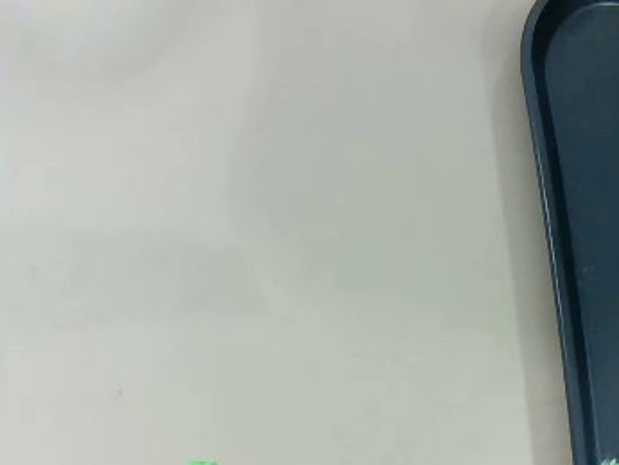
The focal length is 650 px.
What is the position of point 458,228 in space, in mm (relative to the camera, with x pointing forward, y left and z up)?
(262, -61, 2)

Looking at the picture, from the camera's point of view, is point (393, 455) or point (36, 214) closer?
point (393, 455)

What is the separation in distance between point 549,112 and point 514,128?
0.060ft

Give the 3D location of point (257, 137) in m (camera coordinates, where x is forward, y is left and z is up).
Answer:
(0.275, 0.023, 0.040)

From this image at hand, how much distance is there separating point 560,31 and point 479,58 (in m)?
0.04

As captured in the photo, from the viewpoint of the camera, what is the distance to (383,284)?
0.26 meters

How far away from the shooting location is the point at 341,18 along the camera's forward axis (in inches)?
11.30

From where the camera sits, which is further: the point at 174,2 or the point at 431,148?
the point at 174,2

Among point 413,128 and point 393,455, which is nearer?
point 393,455

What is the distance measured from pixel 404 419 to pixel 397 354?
26 millimetres

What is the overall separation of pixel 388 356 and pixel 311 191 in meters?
0.07

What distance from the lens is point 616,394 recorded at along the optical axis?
23.9cm

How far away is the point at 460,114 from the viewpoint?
0.27 meters

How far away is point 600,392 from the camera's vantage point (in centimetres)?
24.0

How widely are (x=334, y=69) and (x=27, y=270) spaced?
15.9cm

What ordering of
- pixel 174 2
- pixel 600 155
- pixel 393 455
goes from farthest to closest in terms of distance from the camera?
pixel 174 2, pixel 600 155, pixel 393 455

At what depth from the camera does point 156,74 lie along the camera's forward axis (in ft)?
0.93

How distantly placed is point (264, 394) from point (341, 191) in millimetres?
88

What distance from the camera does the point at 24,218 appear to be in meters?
0.27

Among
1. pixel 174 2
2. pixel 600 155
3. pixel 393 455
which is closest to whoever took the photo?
pixel 393 455

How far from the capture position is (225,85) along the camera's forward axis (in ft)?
0.92

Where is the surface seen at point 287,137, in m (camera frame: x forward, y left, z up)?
(0.274, 0.010, 0.040)

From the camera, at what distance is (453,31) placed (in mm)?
284
